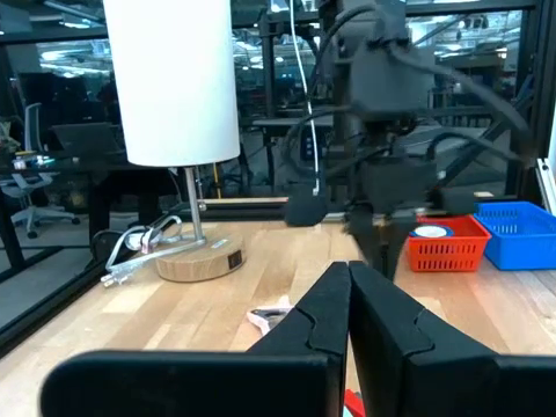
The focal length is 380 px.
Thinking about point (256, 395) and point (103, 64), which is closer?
point (256, 395)

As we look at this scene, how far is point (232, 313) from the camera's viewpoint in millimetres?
459

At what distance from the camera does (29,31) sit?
357.2 cm

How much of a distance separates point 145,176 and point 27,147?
2174mm

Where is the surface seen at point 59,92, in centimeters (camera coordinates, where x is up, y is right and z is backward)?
(109.5, -204.2, -369.8)

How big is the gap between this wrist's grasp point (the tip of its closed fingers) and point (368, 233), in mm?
259

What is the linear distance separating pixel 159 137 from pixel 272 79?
2180 millimetres

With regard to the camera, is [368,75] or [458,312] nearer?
[368,75]

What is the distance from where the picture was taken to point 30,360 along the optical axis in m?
0.41

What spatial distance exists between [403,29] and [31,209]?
13.657 feet

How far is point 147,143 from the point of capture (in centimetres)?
48.9

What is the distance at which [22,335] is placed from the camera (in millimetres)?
446

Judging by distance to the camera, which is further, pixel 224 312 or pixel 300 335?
pixel 224 312

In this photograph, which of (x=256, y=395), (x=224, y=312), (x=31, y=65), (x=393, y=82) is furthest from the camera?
(x=31, y=65)

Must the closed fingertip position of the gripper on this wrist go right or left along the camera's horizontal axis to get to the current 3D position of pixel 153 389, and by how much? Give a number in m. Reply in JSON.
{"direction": "left", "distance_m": 0.032}

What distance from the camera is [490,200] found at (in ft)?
2.41

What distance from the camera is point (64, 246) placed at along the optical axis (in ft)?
10.58

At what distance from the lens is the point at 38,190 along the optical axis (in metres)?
3.77

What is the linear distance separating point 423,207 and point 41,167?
7.409 feet

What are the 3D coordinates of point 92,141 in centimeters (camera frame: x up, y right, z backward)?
(35.9, -99.7, -211.0)

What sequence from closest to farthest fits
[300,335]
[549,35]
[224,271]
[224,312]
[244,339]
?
[300,335]
[244,339]
[224,312]
[224,271]
[549,35]

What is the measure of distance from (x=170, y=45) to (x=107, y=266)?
32.6 centimetres

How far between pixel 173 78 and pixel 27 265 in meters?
3.04

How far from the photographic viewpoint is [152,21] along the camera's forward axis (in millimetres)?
440

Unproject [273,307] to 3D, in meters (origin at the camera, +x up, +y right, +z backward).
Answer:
(-0.121, -0.004, -0.460)

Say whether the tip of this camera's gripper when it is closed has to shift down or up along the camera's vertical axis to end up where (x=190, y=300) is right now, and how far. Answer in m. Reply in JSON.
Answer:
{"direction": "down", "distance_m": 0.100}

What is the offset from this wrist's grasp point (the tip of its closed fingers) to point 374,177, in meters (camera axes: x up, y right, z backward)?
(0.047, 0.066, -0.216)
